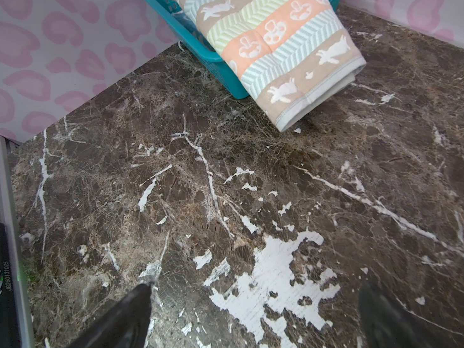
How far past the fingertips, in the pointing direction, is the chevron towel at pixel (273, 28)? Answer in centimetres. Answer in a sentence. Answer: Along the tool axis, the chevron towel sits beyond the tool tip by 22.6 cm.
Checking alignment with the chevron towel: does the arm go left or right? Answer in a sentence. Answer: With the gripper as reference, the chevron towel sits to the right.
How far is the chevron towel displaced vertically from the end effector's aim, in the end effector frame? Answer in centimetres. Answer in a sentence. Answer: The up/down offset of the chevron towel from the tool axis, in the gripper's frame, is 11.6 cm up.
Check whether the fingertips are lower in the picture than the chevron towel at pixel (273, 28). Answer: Yes.
